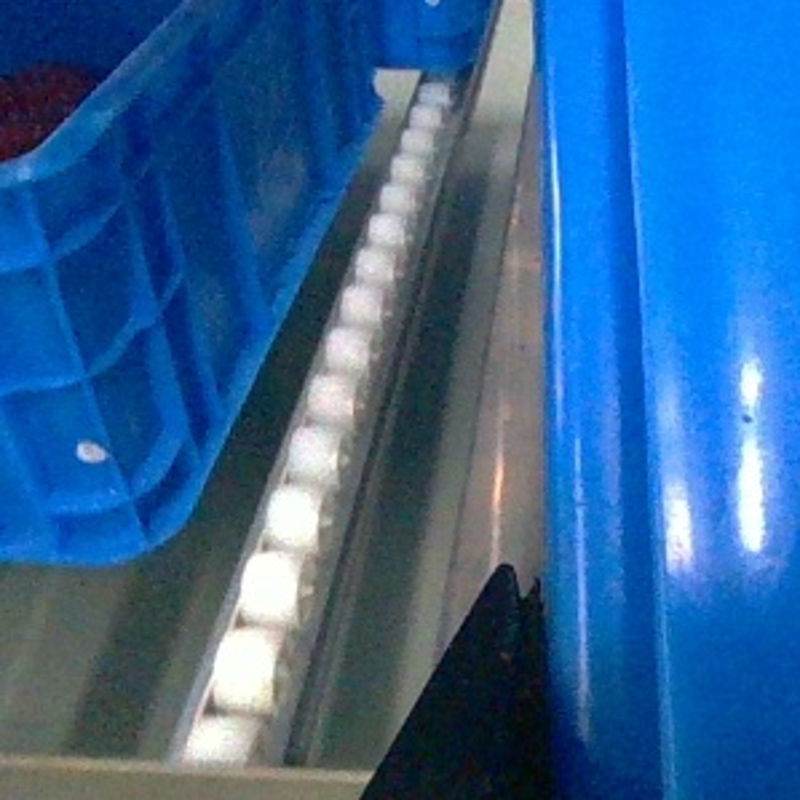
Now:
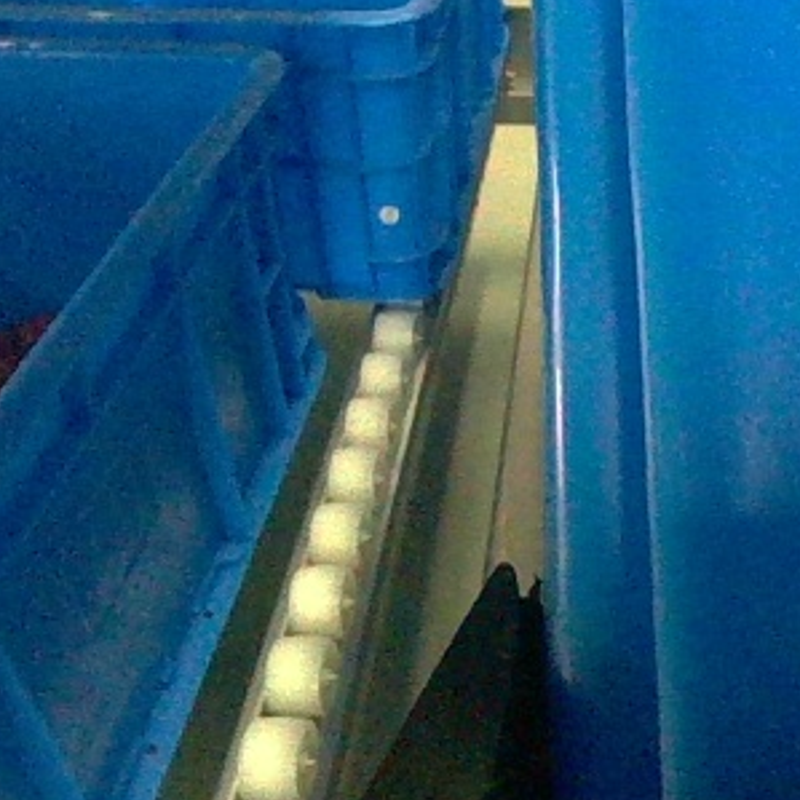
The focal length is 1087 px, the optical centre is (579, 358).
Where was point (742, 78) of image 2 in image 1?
moved
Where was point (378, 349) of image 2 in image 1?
[419, 114]
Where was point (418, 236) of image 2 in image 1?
[453, 17]
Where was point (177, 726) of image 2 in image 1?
[294, 280]
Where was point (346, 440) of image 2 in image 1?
[398, 157]
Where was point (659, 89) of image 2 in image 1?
moved
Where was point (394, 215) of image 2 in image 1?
out of view
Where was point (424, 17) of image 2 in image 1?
out of view
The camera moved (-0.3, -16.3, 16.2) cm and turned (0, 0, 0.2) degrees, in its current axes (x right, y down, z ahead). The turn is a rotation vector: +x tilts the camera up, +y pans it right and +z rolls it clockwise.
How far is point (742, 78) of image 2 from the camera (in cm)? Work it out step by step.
Match in image 1: it moved, so can't triangulate
Depth: about 8.1 cm
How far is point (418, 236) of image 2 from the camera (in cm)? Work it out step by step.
Match in image 1: (453, 17)
Lens distortion: small
Without the rotation = (453, 17) rotated by (0, 0, -0.2) degrees = (452, 17)
Shift in y = 17 - 236 = -219 px
Pixels from centre = 17 - 358 = -341 px
Depth = (focal length * move down - pixels from centre * move ahead) / shift = (1087 * (-16.3) - (-341) * 16.2) / (-219) = (-17718.1 - (-5524.2)) / (-219) = -12193.9 / (-219) = 55.7 cm
